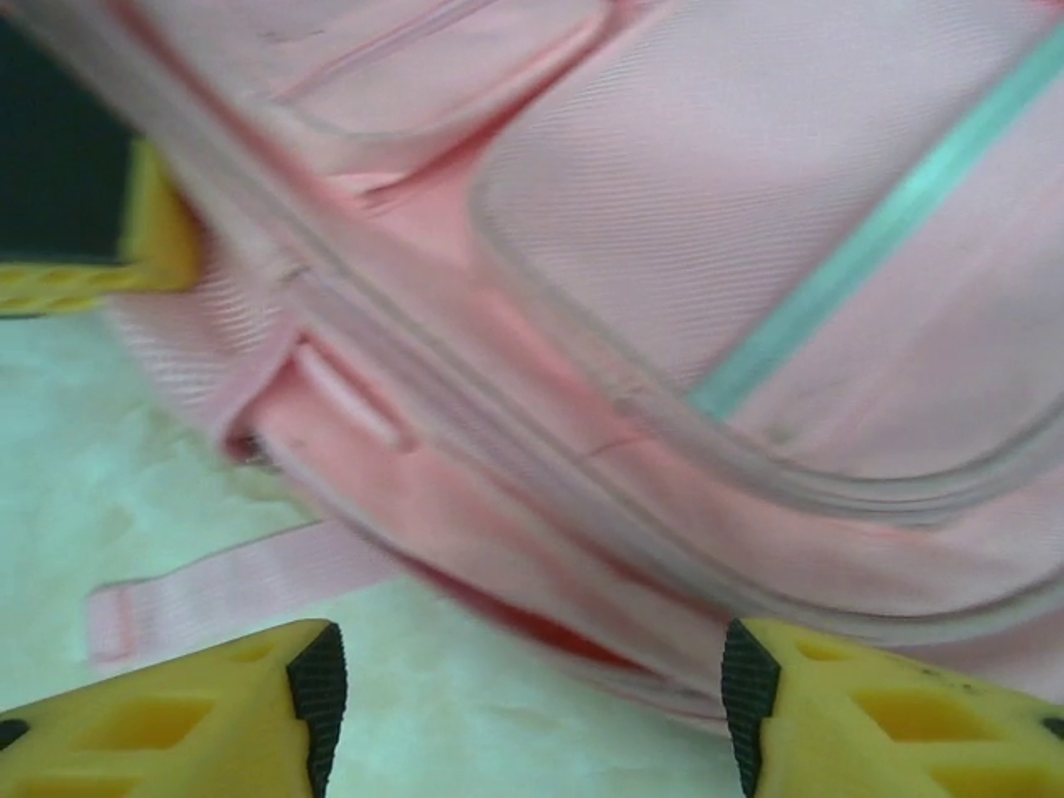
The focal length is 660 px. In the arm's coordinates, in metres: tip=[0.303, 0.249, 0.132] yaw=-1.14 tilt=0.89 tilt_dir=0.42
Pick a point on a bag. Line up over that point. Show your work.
Bag: pixel (640, 316)
Where the gripper would land: (528, 687)
Gap right in the image ≈ 0.029 m
Gap up in the image ≈ 0.087 m
Image right, in the arm's axes = (cos(yaw), sin(yaw)) = (cos(-1.14), sin(-1.14)) = (0.418, -0.909)
Image up, in the arm's axes = (-sin(yaw), cos(yaw)) = (0.909, 0.418)
Move = gap right × image right + gap up × image up = 0.029 × (0.418, -0.909) + 0.087 × (0.909, 0.418) = (0.091, 0.010) m
Target = tip + move = (0.303, 0.249) + (0.091, 0.010) = (0.394, 0.259) m
Distance to move = √(0.091² + 0.010²) = 0.092 m
Lined up before moving (within 0.02 m)? 0.092 ≥ 0.02, so no
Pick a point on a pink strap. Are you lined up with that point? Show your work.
Pink strap: pixel (145, 622)
Where the gripper would land: (528, 687)
Gap right in the image ≈ -0.122 m
Gap up in the image ≈ 0.019 m
Image right, in the arm's axes = (cos(yaw), sin(yaw)) = (cos(-1.14), sin(-1.14)) = (0.418, -0.909)
Image up, in the arm's axes = (-sin(yaw), cos(yaw)) = (0.909, 0.418)
Move = gap right × image right + gap up × image up = -0.122 × (0.418, -0.909) + 0.019 × (0.909, 0.418) = (-0.034, 0.119) m
Target = tip + move = (0.303, 0.249) + (-0.034, 0.119) = (0.269, 0.368) m
Distance to move = √((-0.034)² + 0.119²) = 0.124 m
Lined up (within 0.02 m)? 0.124 ≥ 0.02, so no
